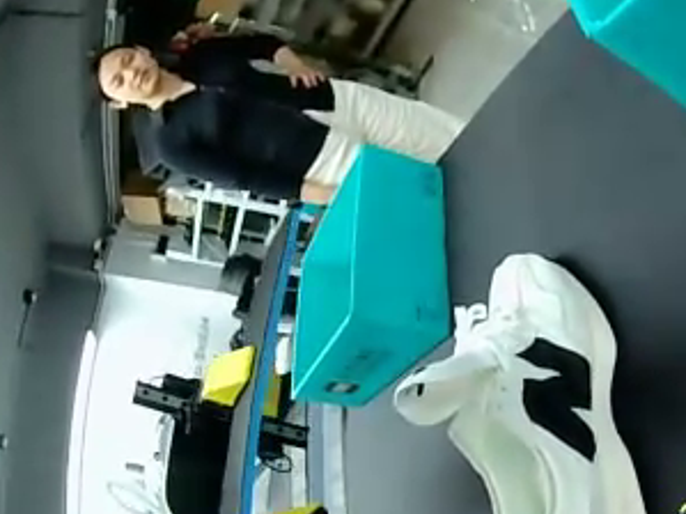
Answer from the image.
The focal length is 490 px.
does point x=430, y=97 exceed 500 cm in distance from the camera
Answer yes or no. no
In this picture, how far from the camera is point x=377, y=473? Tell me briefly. About 77.4 cm from the camera.
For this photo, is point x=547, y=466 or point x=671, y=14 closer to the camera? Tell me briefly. Should be point x=671, y=14.
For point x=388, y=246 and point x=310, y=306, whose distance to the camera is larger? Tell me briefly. I think point x=310, y=306.
